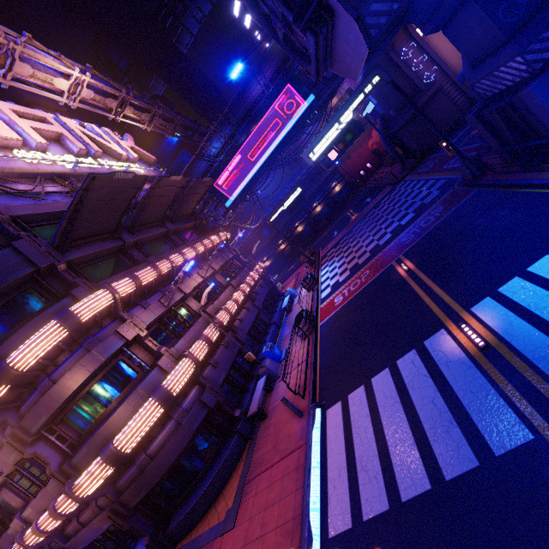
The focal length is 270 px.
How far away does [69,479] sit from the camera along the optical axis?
10461 mm

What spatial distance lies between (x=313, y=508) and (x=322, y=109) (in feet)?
99.8

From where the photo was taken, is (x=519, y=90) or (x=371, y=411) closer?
(x=371, y=411)

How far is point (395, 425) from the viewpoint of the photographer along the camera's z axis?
23.3 ft

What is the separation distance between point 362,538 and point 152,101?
127 feet

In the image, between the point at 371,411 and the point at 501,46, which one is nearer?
the point at 371,411

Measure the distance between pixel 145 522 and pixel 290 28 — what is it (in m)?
20.6

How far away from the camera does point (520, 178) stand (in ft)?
33.9

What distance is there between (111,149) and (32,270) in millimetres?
13143

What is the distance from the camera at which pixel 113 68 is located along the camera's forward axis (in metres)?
70.5

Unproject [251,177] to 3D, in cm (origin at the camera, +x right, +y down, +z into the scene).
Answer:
(-247, -1060, 2988)

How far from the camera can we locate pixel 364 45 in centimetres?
895

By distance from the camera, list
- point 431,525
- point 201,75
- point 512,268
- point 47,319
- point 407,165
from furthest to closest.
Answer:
point 201,75 → point 407,165 → point 47,319 → point 512,268 → point 431,525

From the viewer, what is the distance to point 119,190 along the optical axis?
45.1ft

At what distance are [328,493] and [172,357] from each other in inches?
331

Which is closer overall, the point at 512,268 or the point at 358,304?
the point at 512,268

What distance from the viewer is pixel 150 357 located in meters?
12.5

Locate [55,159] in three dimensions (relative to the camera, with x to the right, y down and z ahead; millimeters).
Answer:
(-12575, -6620, 15750)

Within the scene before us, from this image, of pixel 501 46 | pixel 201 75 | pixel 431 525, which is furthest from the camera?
pixel 201 75

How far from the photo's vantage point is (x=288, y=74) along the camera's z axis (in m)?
25.5

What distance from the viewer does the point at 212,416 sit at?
12586mm

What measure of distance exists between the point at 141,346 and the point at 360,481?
10158 millimetres

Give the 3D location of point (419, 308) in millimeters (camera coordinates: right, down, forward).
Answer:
(5210, 1214, 9836)
